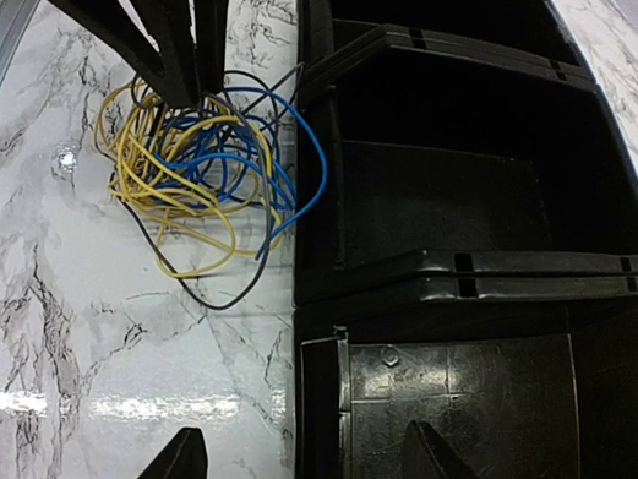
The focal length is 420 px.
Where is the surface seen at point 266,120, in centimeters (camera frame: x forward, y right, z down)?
(25.3, -3.2, -7.3)

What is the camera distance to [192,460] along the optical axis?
8.4 cm

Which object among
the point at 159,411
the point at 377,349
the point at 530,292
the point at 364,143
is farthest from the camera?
the point at 364,143

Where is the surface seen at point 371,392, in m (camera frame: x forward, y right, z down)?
(0.196, 0.026, 0.074)

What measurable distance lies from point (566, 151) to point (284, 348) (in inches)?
8.13

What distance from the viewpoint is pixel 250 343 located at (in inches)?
7.88

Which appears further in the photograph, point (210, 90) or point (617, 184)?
point (617, 184)

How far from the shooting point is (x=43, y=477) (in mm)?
155

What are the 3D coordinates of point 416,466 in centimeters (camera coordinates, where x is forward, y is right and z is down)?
(8.8, 2.3, 5.3)

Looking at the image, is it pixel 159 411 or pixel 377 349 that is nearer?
pixel 159 411

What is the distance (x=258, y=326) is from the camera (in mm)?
204

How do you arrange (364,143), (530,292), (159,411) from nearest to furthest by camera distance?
(530,292) < (159,411) < (364,143)

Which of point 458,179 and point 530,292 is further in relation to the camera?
point 458,179

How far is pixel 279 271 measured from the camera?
217mm

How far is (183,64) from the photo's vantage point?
0.424 ft

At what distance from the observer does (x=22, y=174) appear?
21.6 centimetres

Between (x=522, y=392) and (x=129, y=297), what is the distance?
0.21m

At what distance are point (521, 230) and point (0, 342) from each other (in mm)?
311

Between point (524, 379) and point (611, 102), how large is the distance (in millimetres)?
295

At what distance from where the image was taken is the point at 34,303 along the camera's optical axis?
189 mm

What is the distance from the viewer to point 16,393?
0.553 feet

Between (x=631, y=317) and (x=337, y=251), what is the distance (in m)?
0.16

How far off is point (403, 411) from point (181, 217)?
0.15 meters
